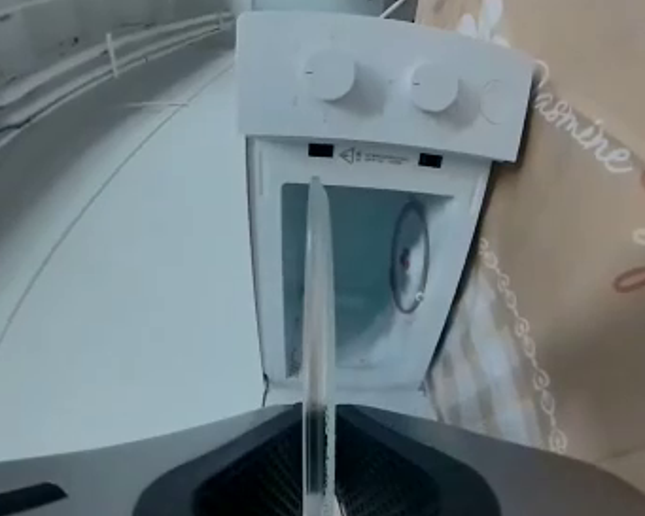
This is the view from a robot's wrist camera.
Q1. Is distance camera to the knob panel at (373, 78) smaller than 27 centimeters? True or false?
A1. true

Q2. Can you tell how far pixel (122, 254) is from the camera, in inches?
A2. roughly 40.8 inches

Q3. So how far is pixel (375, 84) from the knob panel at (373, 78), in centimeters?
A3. roughly 0.4 centimeters

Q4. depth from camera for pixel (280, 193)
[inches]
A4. roughly 10.7 inches

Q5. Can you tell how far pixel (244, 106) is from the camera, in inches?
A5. roughly 8.1 inches

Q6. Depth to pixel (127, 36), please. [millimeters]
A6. roughly 1935 millimeters

